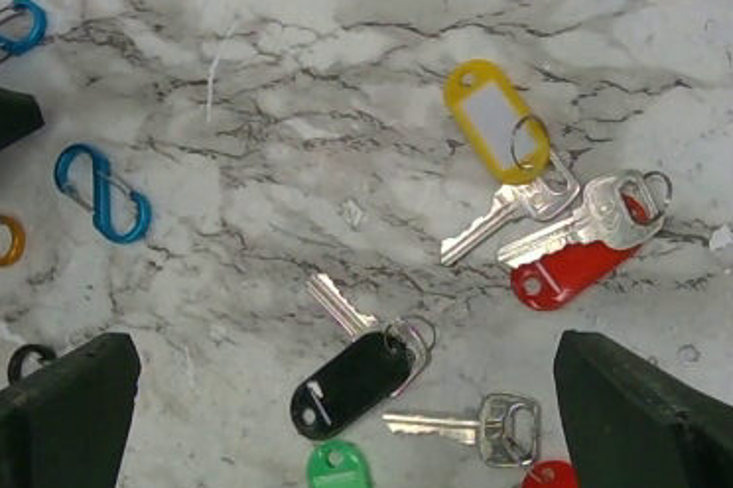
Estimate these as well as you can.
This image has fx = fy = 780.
Question: If the yellow key at (487, 109) should be pushed toward the blue S-shaped clip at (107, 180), do the fingers go on its left or right side in the camera image?
Answer: Right.

Question: Starting your eye at the yellow key at (487, 109) in the image and moving it to the blue S-shaped clip, does your gaze move right or left?
Answer: Left.

Question: If the photo is rotated 90 degrees clockwise, which ends up farther right: the green key at (339, 479) or the blue S-shaped clip?
Answer: The blue S-shaped clip.

